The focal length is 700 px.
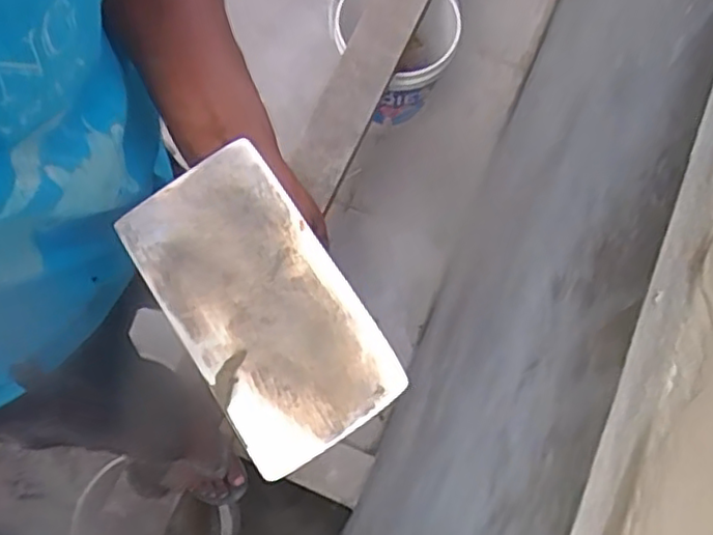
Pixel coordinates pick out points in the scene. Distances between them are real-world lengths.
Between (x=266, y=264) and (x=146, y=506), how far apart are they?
1.015 meters

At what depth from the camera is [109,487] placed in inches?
48.58

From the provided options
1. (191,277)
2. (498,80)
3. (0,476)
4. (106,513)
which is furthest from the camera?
(498,80)

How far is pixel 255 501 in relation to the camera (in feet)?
4.892

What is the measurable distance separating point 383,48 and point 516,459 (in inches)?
49.05

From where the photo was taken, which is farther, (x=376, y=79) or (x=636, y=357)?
(x=376, y=79)

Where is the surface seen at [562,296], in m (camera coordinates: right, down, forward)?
(0.118, 0.016, 0.410)

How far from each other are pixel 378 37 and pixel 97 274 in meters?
1.168

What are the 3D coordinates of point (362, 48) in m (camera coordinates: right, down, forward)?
(0.011, -0.472, 1.503)

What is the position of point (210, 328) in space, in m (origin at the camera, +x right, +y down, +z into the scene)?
(-0.074, 0.031, 0.349)

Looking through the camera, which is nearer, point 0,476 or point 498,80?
point 0,476

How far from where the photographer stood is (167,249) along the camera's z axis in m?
0.361

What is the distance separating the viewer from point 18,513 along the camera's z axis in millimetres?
1532

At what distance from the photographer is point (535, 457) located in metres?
0.332

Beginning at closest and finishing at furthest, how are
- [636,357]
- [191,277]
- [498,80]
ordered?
[636,357] → [191,277] → [498,80]

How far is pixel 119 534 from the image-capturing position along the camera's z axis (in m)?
1.197

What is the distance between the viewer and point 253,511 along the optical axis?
1.483 meters

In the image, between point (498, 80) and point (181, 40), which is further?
point (498, 80)

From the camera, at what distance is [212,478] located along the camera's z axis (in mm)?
1200

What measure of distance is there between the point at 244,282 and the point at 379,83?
1163mm

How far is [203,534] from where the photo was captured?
138.5 cm

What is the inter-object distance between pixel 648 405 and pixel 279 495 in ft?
4.558

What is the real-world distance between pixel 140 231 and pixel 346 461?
1.180m
